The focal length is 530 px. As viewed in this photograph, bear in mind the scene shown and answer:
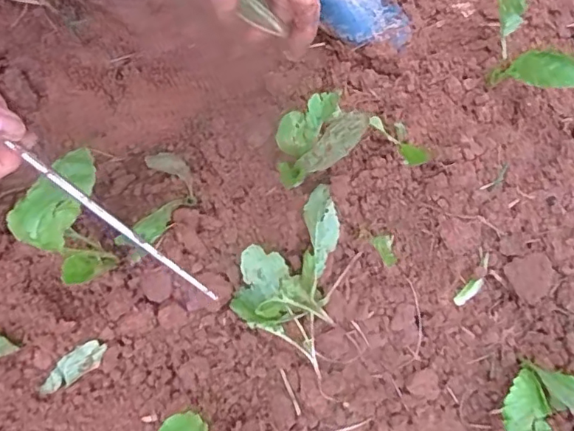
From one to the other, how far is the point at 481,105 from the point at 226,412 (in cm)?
44.9

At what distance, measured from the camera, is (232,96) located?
0.680 metres

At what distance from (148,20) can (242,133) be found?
0.713ft

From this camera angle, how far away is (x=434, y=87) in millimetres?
630

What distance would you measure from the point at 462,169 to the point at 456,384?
227 millimetres

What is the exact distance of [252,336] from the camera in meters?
0.574

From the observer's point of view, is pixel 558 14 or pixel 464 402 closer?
pixel 464 402

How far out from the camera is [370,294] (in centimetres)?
57.1

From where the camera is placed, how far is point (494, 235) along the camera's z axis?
58.8 centimetres

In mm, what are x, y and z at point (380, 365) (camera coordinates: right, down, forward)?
(101, 155, 570)

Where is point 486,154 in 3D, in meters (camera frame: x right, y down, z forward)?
(0.238, -0.072, 0.595)

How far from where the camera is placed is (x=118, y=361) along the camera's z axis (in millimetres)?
601

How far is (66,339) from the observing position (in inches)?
23.61

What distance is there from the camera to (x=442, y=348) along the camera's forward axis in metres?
0.561

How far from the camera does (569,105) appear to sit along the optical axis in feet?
2.173

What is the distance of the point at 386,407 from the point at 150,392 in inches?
9.51

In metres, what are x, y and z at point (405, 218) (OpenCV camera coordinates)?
(0.136, 0.001, 0.590)

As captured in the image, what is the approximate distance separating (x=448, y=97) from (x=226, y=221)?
30.6 cm

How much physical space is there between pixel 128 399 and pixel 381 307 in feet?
0.913

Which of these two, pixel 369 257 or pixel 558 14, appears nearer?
pixel 369 257

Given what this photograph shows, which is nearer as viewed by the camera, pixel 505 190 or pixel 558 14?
pixel 505 190
